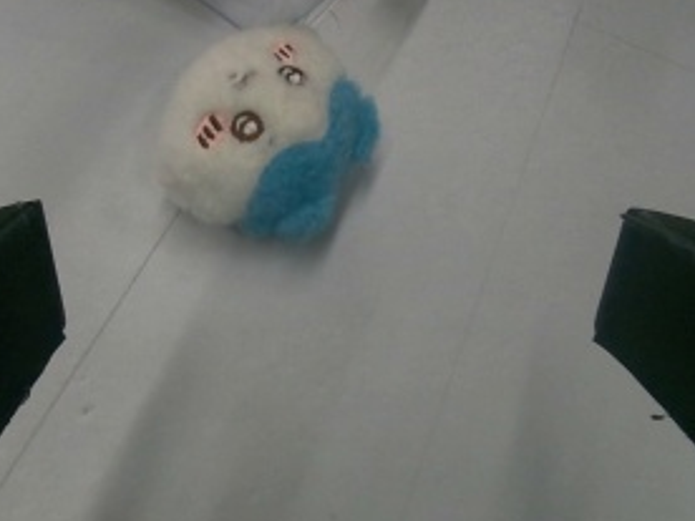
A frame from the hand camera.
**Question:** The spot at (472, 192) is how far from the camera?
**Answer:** about 18.2 cm

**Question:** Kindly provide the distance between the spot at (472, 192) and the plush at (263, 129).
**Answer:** about 7.6 cm

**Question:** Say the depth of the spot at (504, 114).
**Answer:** about 19.8 cm

